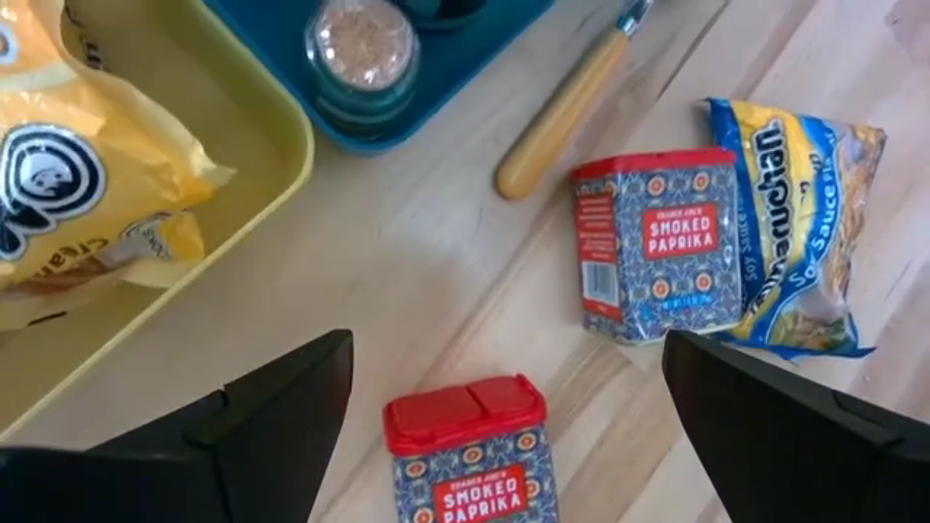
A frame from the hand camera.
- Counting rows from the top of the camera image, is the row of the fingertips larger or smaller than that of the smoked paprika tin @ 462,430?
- smaller
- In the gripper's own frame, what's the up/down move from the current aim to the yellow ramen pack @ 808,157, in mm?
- 28 millimeters up
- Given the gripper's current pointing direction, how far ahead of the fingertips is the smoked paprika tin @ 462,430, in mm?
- roughly 51 millimeters
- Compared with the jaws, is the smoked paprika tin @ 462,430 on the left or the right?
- left
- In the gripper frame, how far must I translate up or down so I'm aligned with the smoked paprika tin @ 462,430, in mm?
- 65 millimeters down
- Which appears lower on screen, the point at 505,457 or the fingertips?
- the point at 505,457
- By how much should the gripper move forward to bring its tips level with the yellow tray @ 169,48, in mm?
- roughly 106 millimeters
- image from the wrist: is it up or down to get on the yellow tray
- up
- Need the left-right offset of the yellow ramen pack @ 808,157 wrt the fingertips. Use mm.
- 155 millimeters right
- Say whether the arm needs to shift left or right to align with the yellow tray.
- left
